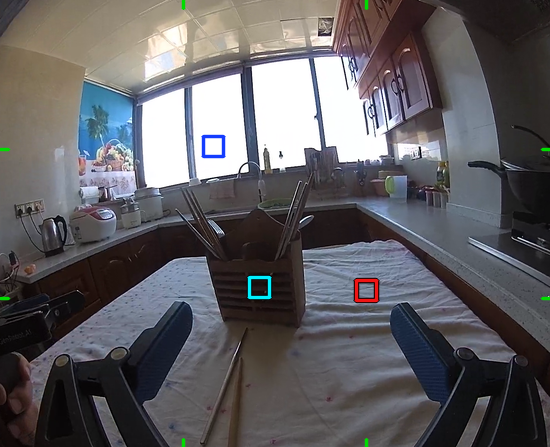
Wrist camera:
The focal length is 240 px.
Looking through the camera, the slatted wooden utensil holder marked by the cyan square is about 36 centimeters away.
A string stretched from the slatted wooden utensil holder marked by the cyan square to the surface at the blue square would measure 218 centimeters.
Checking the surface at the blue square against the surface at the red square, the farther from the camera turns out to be the surface at the blue square.
